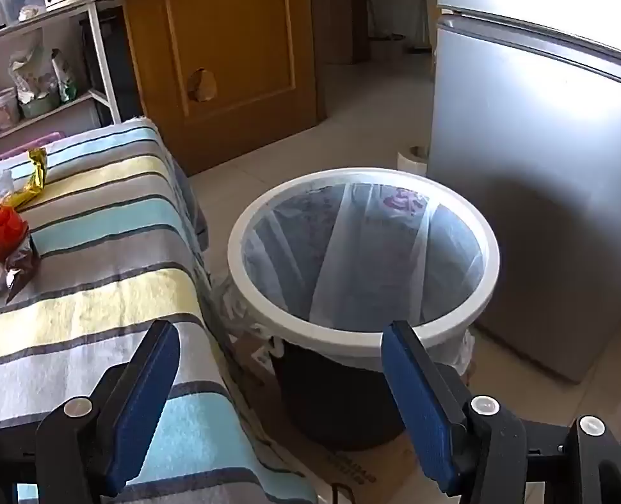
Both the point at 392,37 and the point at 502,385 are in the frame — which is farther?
the point at 392,37

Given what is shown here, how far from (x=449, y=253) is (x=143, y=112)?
3.782ft

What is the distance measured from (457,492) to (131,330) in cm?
19.8

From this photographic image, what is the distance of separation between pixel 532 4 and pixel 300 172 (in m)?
1.044

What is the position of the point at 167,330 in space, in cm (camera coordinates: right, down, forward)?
(-4.0, 2.3, 10.5)

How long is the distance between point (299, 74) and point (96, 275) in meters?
1.482

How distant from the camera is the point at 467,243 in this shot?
366mm

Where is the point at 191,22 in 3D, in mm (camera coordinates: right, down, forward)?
(-384, -764, 1107)

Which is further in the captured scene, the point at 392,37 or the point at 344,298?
the point at 392,37

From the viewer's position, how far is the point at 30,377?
0.178 metres

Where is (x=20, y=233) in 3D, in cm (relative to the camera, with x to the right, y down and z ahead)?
(-22.9, -1.2, 25.2)

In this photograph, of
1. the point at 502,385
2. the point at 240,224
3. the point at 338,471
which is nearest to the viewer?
the point at 240,224

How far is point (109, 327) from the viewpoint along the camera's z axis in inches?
8.37

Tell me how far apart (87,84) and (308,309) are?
1.254 meters

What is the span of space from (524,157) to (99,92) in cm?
125.2

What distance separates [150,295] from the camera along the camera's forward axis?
23.4 centimetres

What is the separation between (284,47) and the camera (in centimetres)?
141.0

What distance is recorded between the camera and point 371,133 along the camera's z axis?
5.421 feet

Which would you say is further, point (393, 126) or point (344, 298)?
point (393, 126)

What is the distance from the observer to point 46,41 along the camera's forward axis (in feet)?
3.249

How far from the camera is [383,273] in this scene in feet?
1.545

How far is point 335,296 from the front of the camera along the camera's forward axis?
19.03 inches

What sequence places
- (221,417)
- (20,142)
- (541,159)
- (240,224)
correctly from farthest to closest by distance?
(20,142)
(541,159)
(240,224)
(221,417)
